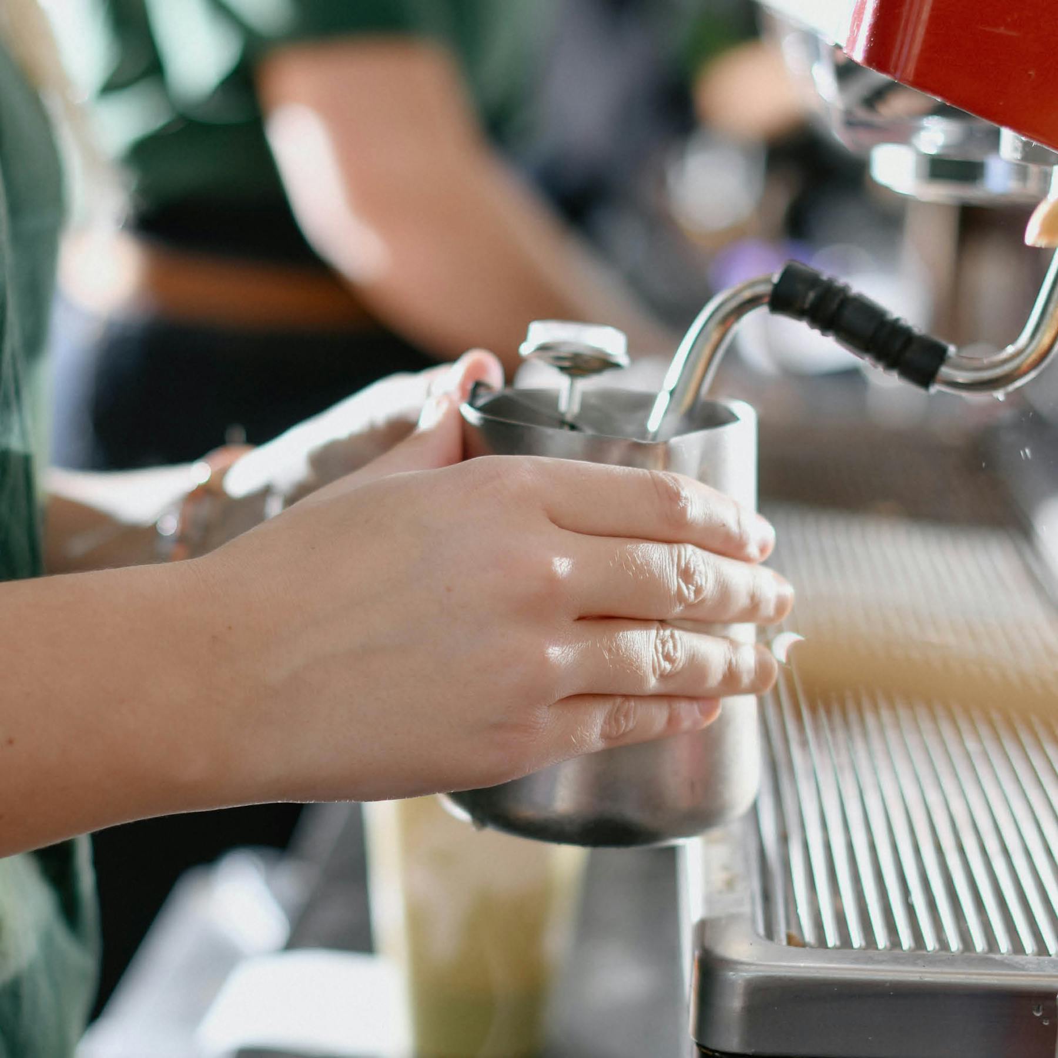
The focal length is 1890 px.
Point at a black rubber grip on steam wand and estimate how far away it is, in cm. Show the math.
Pixel: (857, 325)
Edge pixels: (777, 278), (940, 370)
Apparent size = √((940 − 777)² + (370 − 278)²) = 187 px
True size ≈ 5.2 cm
Depth = focal length × true size ÷ apparent size = 1890 × 5.2 ÷ 187 = 52.6 cm
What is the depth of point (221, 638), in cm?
46.7
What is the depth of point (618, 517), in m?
0.488
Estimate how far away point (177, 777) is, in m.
0.468
